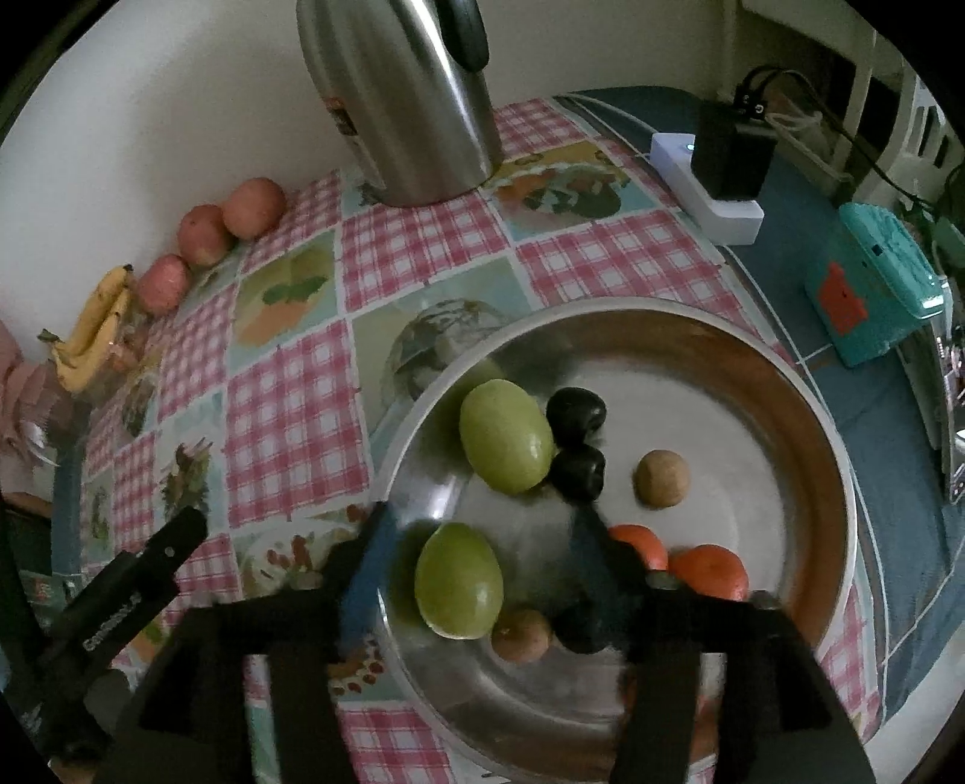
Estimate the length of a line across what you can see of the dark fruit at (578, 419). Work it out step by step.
Real size ≈ 2.5 cm
Edges: (566, 387), (585, 438)
Size in the image = sqrt((585 - 566)^2 + (438 - 387)^2) = 54 px
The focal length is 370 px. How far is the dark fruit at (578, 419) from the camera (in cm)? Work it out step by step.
Distance = focal length * real size / size in the image = 370 * 2.5 / 54 = 17.1 cm
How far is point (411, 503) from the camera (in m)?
0.166
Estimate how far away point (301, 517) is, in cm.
19.7
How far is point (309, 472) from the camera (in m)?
0.206
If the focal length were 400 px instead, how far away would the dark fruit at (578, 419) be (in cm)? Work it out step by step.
Distance = focal length * real size / size in the image = 400 * 2.5 / 54 = 18.5 cm
